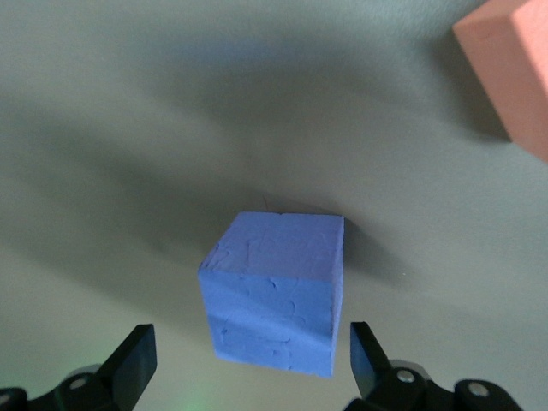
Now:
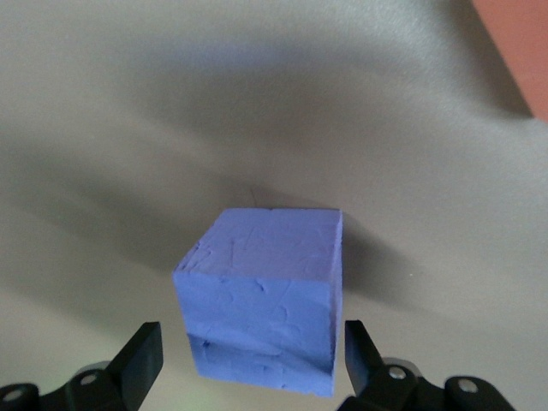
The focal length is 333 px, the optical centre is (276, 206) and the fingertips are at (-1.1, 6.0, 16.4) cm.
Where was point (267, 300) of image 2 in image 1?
[278, 295]
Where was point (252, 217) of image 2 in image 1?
[264, 220]
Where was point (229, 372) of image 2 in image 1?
[243, 355]
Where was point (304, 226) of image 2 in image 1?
[310, 230]
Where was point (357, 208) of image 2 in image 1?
[358, 213]
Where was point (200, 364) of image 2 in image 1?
[218, 347]
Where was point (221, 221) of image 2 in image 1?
[236, 224]
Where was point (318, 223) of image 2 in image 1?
[322, 228]
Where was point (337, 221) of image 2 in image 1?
[339, 226]
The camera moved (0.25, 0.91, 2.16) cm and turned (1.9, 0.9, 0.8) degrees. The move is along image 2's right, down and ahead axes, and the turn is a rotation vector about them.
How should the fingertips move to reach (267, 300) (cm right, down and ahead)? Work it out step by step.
In image 1: (278, 295)
Lens distortion: small
Corrected for the turn = (278, 295) rotated by (-1.9, -0.9, -0.8) degrees = (274, 307)
Parallax in x = 274 - 267 = 7 px, too small to triangulate
Depth by eye ≈ 12.4 cm
Right of the camera = (x - centre x) · depth / focal length = (267 - 276) · 12.4 / 333 = -0.3 cm
Down from the camera = (y - centre y) · depth / focal length = (300 - 206) · 12.4 / 333 = 3.5 cm
Offset = (right, down, depth) - fingertips = (-0.3, 3.5, 12.4) - (-1.1, 6.0, 16.4) = (0.8, -2.5, -4.0) cm
Between the fingers? no
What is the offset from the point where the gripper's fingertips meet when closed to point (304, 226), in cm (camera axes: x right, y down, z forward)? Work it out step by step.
In image 1: (310, 230)
Lens distortion: small
Corrected for the turn = (310, 230) rotated by (-1.9, -0.9, -0.8) degrees = (305, 241)
Parallax in y = 241 - 226 = 15 px
Pixels from centre = 241 - 206 = 35 px
Depth = (focal length · move down - pixels from centre · move ahead) / parallax = (333 · 0.91 - 35 · 2.16) / 15 = (303.03 - 75.6) / 15 = 227.43 / 15 = 15.2 cm
Right of the camera = (x - centre x) · depth / focal length = (304 - 276) · 15.2 / 333 = 1.3 cm
Down from the camera = (y - centre y) · depth / focal length = (226 - 206) · 15.2 / 333 = 0.9 cm
Offset = (right, down, depth) - fingertips = (1.3, 0.9, 15.2) - (-1.1, 6.0, 16.4) = (2.4, -5.1, -1.2) cm
Between the fingers? no
